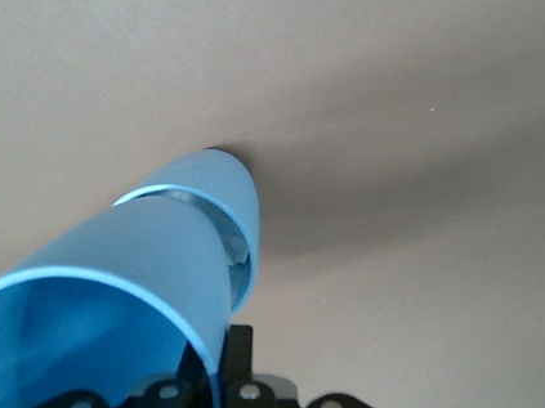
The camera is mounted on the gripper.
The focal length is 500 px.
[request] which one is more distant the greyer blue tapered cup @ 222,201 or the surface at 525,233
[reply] The surface at 525,233
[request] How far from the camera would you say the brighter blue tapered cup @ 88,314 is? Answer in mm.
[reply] Around 200 mm
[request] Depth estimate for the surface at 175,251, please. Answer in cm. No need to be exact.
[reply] Around 15 cm
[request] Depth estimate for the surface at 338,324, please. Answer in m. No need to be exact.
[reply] Around 0.37 m
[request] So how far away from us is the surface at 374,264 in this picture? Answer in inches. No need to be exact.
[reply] Around 14 in
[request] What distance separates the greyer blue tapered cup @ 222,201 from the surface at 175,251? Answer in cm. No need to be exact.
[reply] Around 7 cm
